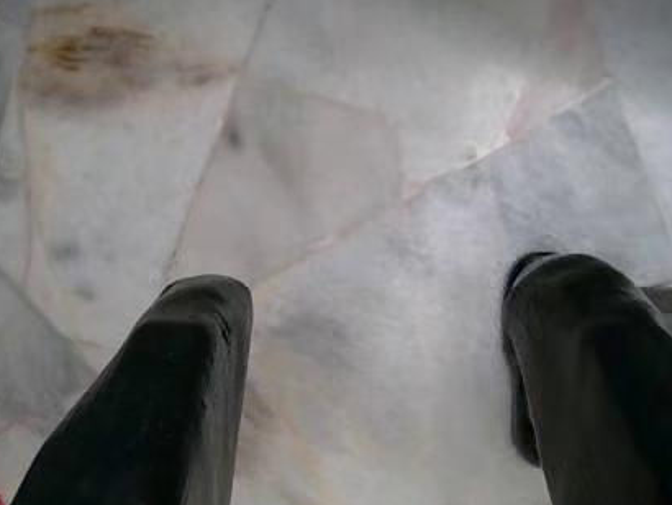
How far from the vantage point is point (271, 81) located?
65.4cm

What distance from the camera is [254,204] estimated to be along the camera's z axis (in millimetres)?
653

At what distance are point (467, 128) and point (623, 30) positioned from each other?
0.528 ft

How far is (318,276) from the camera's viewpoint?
2.092 feet

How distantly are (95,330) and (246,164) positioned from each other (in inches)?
9.12

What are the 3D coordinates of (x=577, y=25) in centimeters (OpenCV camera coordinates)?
(21.9, -20.5, 60.1)

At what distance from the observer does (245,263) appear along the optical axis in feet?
2.140

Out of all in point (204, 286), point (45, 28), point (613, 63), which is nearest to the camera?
point (204, 286)

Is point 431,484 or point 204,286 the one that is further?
point 431,484

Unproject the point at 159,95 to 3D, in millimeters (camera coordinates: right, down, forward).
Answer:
(-178, -159, 678)

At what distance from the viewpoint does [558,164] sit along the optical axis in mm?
600

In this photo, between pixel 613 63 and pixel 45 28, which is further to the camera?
pixel 45 28

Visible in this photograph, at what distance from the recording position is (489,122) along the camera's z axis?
613 mm

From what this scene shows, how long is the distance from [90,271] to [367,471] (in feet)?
1.129

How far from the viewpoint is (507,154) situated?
1.996ft

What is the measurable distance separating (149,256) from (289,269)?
0.147 m

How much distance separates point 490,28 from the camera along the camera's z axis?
615mm
